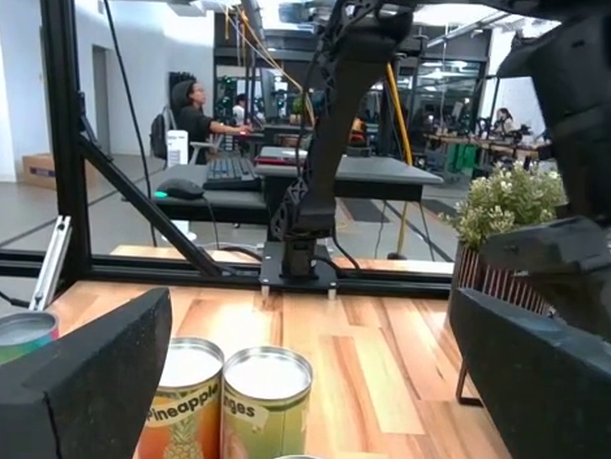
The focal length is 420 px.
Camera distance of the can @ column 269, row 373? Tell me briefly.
Somewhere near 315 mm.

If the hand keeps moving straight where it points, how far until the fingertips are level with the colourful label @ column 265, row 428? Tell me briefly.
129 mm from the fingertips.

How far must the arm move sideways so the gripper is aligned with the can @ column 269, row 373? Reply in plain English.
18 mm to the left to line up with the can @ column 269, row 373.

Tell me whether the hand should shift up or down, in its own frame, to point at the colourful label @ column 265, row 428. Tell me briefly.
Move the gripper down.

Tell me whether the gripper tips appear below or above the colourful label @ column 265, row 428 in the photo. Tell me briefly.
The gripper tips appear above the colourful label @ column 265, row 428 in the photo.

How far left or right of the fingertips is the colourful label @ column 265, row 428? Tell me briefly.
Maybe 20 mm to the left.

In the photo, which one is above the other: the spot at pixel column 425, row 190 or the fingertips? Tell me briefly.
The spot at pixel column 425, row 190 appears above the fingertips in the photo.

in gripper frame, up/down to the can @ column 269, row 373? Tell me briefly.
About 156 mm down.

